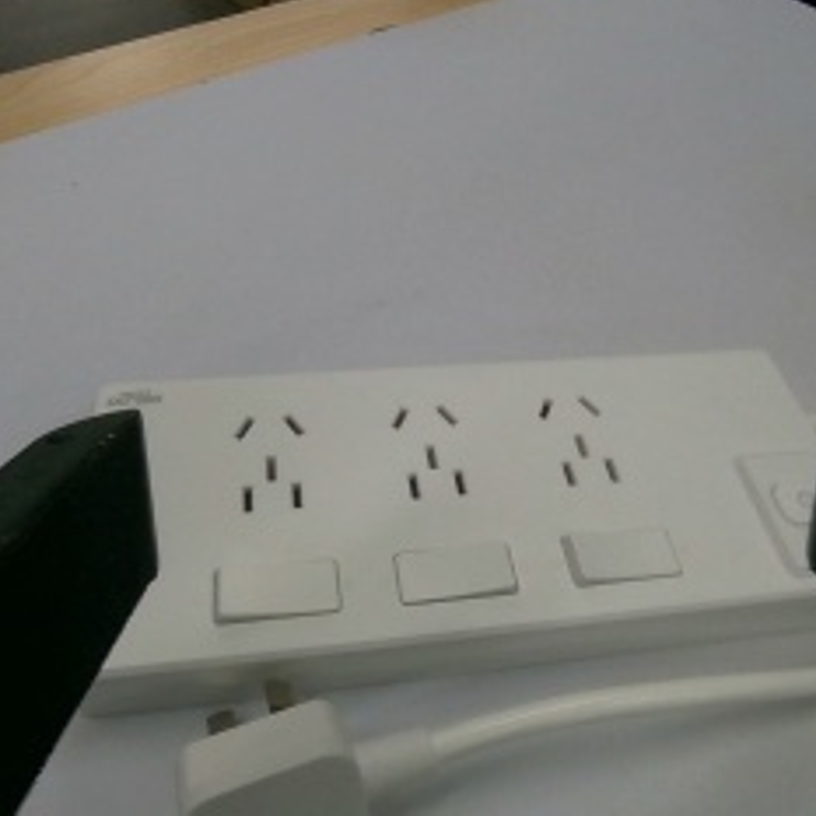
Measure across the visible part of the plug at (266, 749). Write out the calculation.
Physical span ≈ 3.3 cm
Opposite edges: (187, 749), (351, 749)
Span in pixels = 351 − 187 = 164 px
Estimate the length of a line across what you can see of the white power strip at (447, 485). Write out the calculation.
Physical span ≈ 8.7 cm
Opposite edges: (436, 367), (466, 667)
Span in pixels = √((466 − 436)² + (667 − 367)²) = 301 px
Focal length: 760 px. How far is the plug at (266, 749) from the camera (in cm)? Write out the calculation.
Depth = focal length × physical span ÷ span in pixels = 760 × 3.3 ÷ 164 = 15.3 cm
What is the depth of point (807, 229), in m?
0.34
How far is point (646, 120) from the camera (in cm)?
38.8
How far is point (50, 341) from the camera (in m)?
0.26
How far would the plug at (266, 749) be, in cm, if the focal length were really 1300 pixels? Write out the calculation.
Depth = focal length × physical span ÷ span in pixels = 1300 × 3.3 ÷ 164 = 26.2 cm
